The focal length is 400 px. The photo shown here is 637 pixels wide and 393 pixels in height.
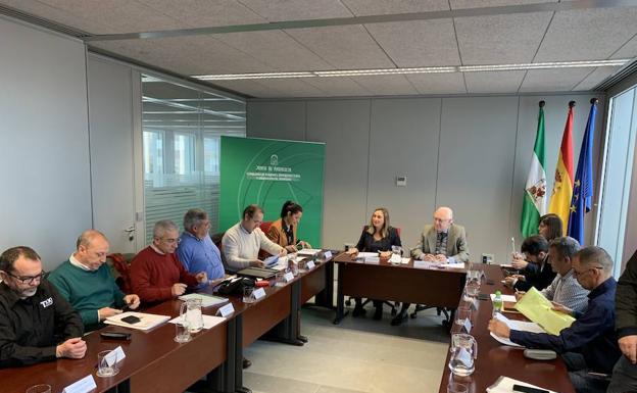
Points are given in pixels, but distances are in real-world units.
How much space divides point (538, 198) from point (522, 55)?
231cm

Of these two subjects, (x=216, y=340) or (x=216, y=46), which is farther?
(x=216, y=46)

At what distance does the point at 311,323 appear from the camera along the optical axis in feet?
14.3

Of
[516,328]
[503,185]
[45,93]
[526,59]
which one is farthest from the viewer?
[503,185]

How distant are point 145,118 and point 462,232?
3.68m

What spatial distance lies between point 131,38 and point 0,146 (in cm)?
124

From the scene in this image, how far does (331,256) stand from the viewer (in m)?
4.48

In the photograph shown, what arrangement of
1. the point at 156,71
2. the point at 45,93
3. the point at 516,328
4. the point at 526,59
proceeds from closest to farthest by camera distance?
the point at 516,328 → the point at 45,93 → the point at 526,59 → the point at 156,71

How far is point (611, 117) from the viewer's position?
15.7 ft

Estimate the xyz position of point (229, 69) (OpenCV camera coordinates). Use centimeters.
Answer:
(-94, -134, 425)

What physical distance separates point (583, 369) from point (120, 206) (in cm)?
403

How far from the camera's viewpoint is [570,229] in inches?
188

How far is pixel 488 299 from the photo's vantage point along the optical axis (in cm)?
296

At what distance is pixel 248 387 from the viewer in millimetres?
3029

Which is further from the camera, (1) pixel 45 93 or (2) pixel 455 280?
(2) pixel 455 280

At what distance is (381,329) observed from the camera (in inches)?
167

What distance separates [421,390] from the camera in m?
3.04

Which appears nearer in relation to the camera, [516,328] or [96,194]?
[516,328]

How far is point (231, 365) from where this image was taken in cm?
277

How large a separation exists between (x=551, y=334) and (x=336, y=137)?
438cm

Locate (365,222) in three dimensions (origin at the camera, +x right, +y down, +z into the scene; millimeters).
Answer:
(714, 384, 6059)

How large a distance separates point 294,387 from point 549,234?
2536mm

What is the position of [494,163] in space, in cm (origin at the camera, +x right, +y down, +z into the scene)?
(237, -44, 543)
